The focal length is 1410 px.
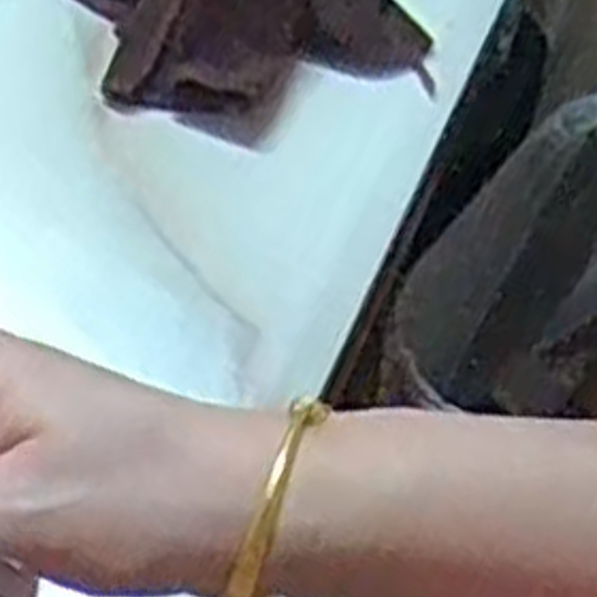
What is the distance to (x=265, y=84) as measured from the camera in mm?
574

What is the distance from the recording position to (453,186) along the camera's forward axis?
824 mm

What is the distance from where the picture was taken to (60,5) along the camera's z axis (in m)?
0.608

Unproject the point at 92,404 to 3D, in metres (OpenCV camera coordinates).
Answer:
(-0.050, 0.025, 0.338)

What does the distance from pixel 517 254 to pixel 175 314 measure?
349mm

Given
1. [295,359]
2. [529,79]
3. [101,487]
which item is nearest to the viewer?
[101,487]

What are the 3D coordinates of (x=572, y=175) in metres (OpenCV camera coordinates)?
(0.147, -0.065, 0.791)

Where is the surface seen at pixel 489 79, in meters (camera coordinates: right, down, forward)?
(0.095, -0.109, 0.740)

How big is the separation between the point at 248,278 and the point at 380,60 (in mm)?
113

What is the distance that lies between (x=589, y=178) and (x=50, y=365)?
0.499 meters

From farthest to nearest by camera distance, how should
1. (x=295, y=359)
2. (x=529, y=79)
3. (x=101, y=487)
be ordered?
1. (x=529, y=79)
2. (x=295, y=359)
3. (x=101, y=487)

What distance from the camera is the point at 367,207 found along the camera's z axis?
1.872 ft

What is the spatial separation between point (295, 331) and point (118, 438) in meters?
0.220

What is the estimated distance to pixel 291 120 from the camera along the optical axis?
0.578 metres

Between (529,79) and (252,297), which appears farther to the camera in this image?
(529,79)

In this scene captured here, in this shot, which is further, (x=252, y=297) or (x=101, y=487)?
(x=252, y=297)

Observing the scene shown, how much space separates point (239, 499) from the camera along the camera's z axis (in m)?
0.333

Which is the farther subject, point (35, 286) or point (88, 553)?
point (35, 286)

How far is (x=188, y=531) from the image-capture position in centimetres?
32.6

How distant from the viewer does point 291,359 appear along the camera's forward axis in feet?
1.772

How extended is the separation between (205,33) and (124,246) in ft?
0.307

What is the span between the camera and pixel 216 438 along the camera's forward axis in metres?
0.343

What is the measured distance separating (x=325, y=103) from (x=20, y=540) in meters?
0.314
